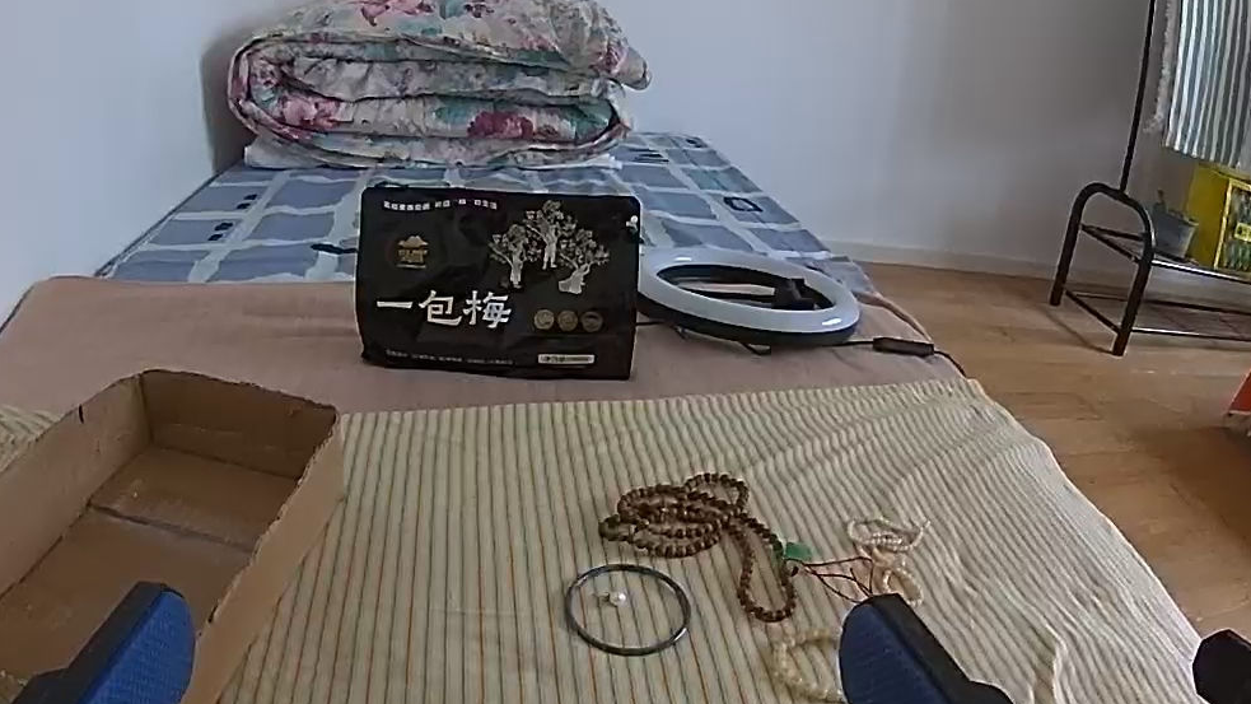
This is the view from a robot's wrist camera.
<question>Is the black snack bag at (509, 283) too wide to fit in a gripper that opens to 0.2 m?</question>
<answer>no</answer>
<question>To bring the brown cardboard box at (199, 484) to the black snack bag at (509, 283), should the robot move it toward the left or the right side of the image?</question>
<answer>right</answer>
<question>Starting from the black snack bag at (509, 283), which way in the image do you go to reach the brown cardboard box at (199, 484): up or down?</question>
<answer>down</answer>
